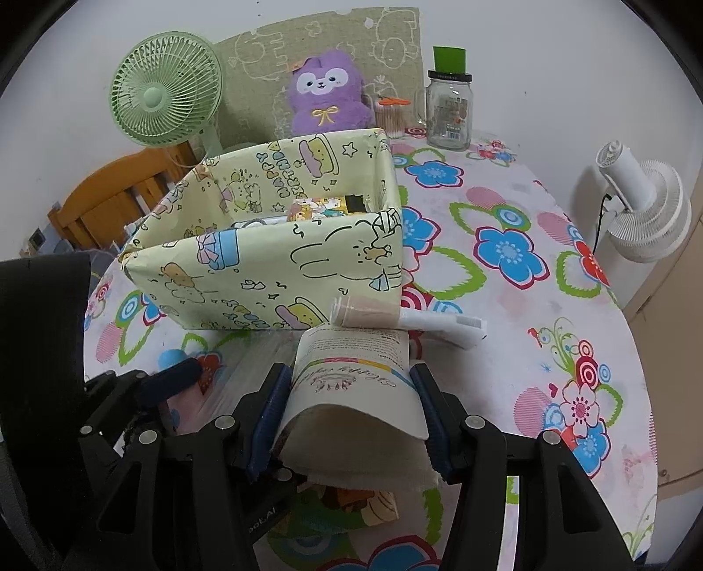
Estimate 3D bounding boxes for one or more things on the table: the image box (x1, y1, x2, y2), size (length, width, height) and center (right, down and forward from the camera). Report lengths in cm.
- rolled white plastic packet: [330, 295, 487, 349]; [9.6, 1.4, 5.3]; [3.9, 2.8, 16.2] cm

